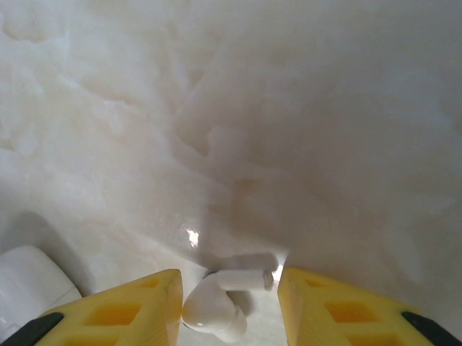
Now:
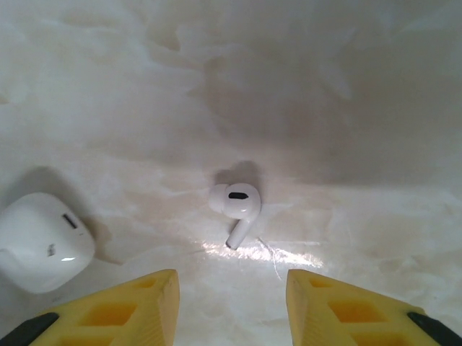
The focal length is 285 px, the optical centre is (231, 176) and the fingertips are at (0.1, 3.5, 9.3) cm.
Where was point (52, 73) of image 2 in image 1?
[63, 135]
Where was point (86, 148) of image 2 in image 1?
[86, 220]
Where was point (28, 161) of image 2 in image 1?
[26, 211]
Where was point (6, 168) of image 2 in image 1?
[4, 211]
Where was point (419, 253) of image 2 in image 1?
out of view
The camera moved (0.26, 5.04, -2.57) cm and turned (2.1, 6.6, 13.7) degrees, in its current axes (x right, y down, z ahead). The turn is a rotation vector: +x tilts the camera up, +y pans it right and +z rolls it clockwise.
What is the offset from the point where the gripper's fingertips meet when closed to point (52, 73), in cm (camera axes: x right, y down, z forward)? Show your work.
Match in image 1: (63, 135)
Lens distortion: small
With the camera's turn undone = (63, 135) rotated by (-2.1, -6.6, -13.7) degrees = (12, 191)
Shift in y = 191 - 73 = 118 px
Pixels from centre = 191 - 176 = 15 px
Depth = (focal length * move down - pixels from centre * move ahead) / shift = (285 * 5.04 - 15 * (-2.57)) / 118 = (1436.4 - (-38.55)) / 118 = 1474.95 / 118 = 12.5 cm
Right of the camera ~ -8.0 cm
Down from the camera ~ -4.6 cm
Offset = (right, down, depth) - fingertips = (-8.0, -4.6, 12.5) - (0.1, 3.5, 9.3) = (-8.1, -8.1, 3.2) cm
Would closing now pinch that exact spot? no
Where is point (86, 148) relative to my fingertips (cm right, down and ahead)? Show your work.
Match in image 1: (86, 220)
Lens distortion: small
With the camera's turn undone = (86, 220) rotated by (-2.1, -6.6, -13.7) degrees = (58, 274)
Shift in y = 274 - 148 = 126 px
Pixels from centre = 274 - 176 = 98 px
Depth = (focal length * move down - pixels from centre * move ahead) / shift = (285 * 5.04 - 98 * (-2.57)) / 126 = (1436.4 - (-251.86)) / 126 = 1688.26 / 126 = 13.4 cm
Right of the camera = (x - centre x) * depth / focal length = (86 - 231) * 13.4 / 285 = -6.8 cm
Down from the camera = (y - centre y) * depth / focal length = (148 - 176) * 13.4 / 285 = -1.3 cm
Offset = (right, down, depth) - fingertips = (-6.8, -1.3, 13.4) - (0.1, 3.5, 9.3) = (-6.9, -4.8, 4.1) cm
Would closing now pinch that exact spot? no
